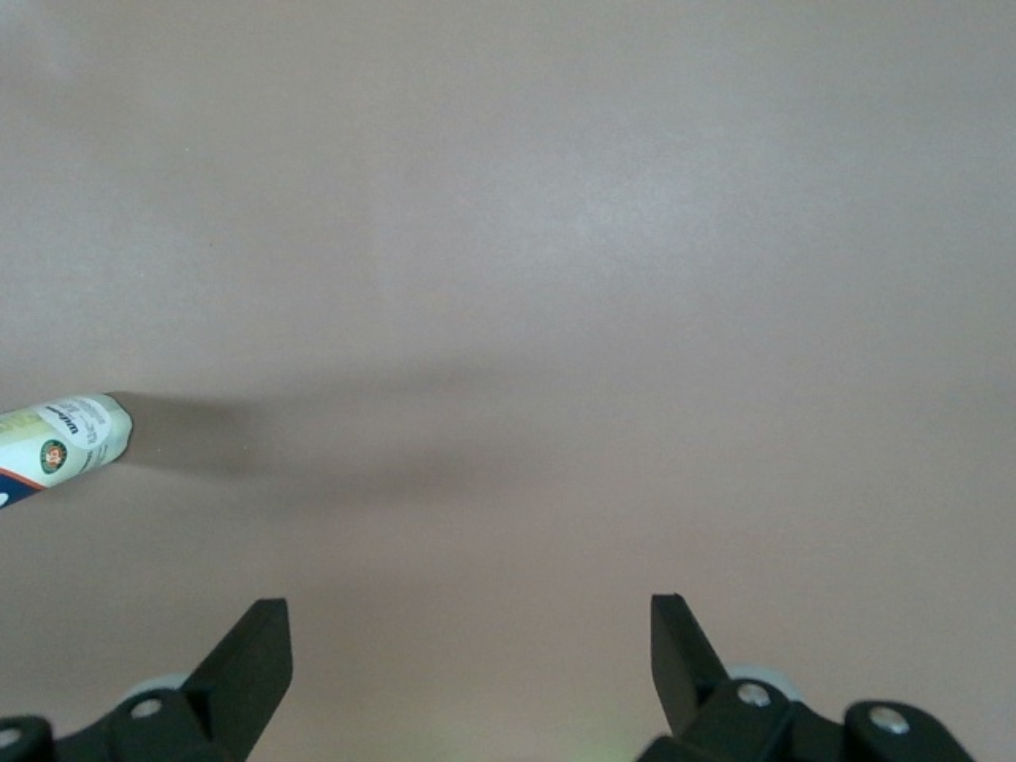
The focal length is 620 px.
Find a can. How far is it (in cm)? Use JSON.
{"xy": [65, 437], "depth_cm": 52.3}
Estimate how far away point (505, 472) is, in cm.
62.9
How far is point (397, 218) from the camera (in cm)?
58.8
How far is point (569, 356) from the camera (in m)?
0.610
